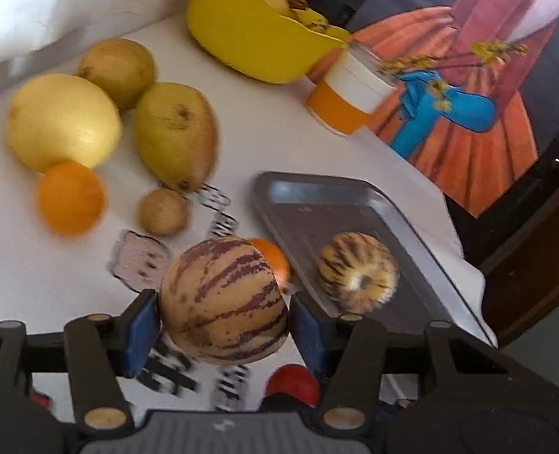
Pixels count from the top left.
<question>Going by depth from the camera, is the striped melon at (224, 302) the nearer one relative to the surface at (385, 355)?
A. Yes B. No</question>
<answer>B</answer>
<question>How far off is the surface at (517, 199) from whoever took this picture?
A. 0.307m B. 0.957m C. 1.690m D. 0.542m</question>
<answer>B</answer>
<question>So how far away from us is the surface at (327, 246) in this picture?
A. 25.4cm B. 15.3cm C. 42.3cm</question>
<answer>A</answer>
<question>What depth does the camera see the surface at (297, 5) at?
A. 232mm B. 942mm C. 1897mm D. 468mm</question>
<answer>D</answer>
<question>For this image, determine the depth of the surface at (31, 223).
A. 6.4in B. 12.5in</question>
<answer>A</answer>
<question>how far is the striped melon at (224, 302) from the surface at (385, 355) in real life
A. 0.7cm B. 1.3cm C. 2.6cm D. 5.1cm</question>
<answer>D</answer>
